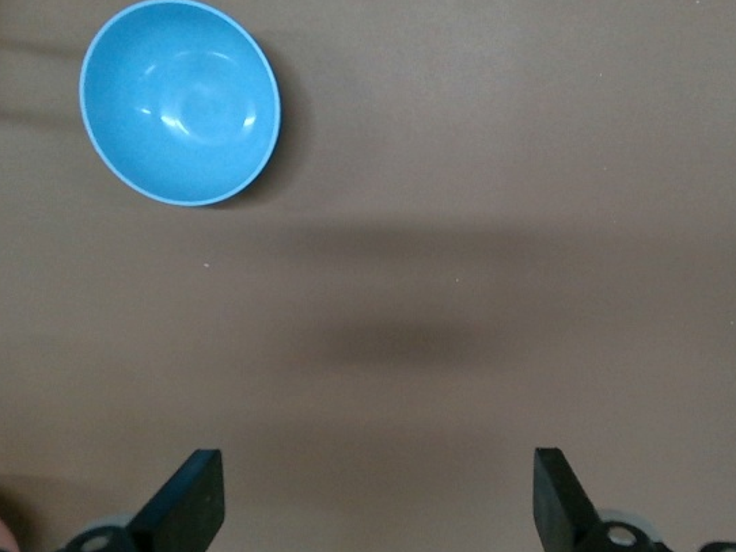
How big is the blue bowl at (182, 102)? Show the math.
Real size ≈ 13.2 cm
Opposite edges: (112, 170), (248, 34)
Size in pixels = √((248 − 112)² + (170 − 34)²) = 192 px
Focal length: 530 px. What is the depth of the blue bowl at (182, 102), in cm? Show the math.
Depth = focal length × real size ÷ size in pixels = 530 × 13.2 ÷ 192 = 36.4 cm
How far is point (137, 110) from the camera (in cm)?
37.5
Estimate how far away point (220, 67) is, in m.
0.378
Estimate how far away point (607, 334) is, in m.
0.439
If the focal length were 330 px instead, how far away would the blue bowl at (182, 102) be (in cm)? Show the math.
Depth = focal length × real size ÷ size in pixels = 330 × 13.2 ÷ 192 = 22.7 cm
